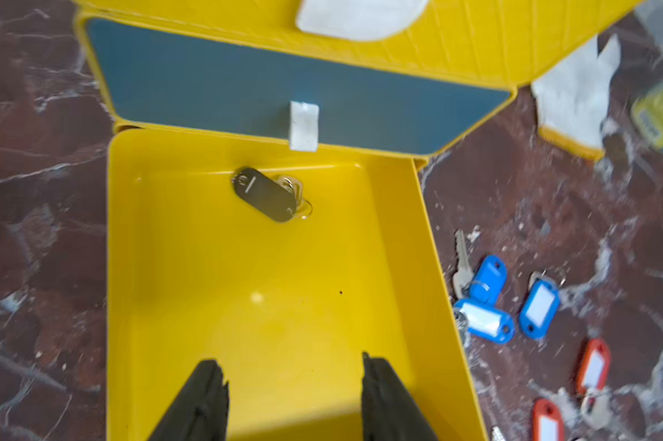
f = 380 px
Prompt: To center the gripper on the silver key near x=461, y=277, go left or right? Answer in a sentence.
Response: To line up with the silver key near x=461, y=277, the gripper must shift right.

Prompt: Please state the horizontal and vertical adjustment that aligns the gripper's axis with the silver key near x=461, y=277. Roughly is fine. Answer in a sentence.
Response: It's 5 inches to the right and 5 inches down in the gripper's frame.

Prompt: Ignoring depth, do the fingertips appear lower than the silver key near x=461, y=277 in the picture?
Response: Yes.

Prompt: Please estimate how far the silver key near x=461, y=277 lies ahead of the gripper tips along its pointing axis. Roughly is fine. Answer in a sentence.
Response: Along the gripper's pointing direction, the silver key near x=461, y=277 lies ahead of the fingertips by 7 inches.

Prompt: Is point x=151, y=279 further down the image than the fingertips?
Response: No.

